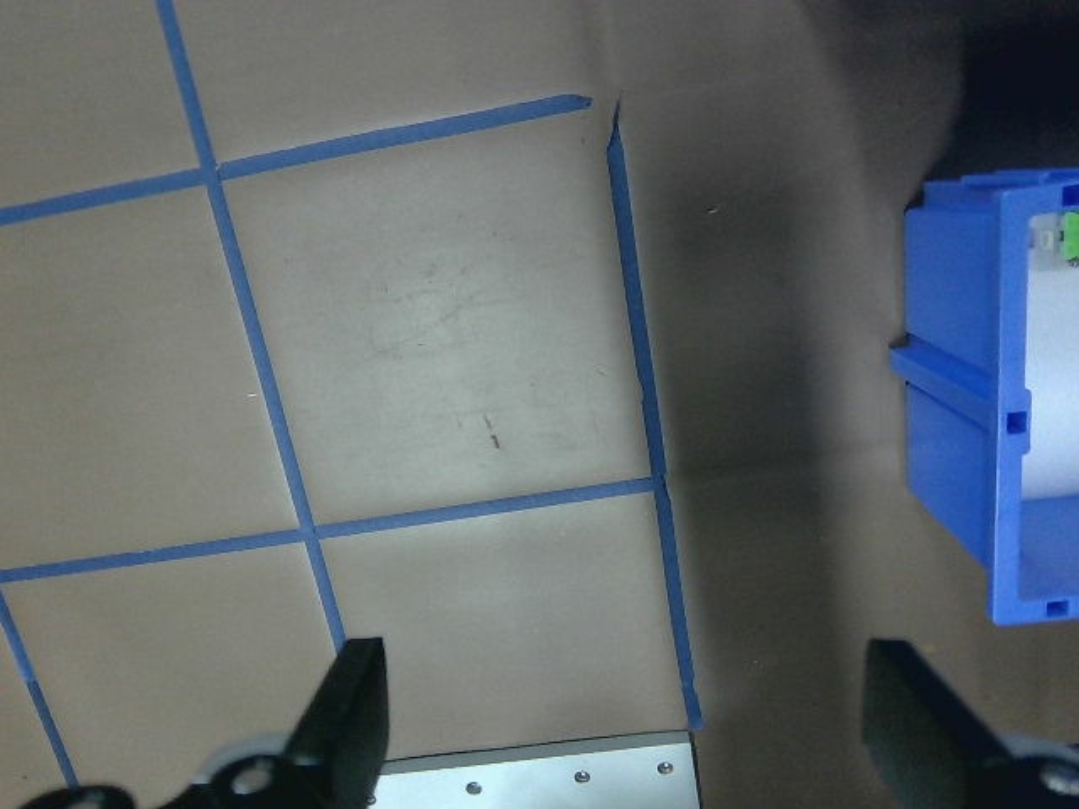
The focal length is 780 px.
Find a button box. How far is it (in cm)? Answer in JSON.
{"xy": [995, 423], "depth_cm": 34.7}
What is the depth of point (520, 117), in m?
0.452
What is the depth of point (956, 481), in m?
0.417
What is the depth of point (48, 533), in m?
0.548
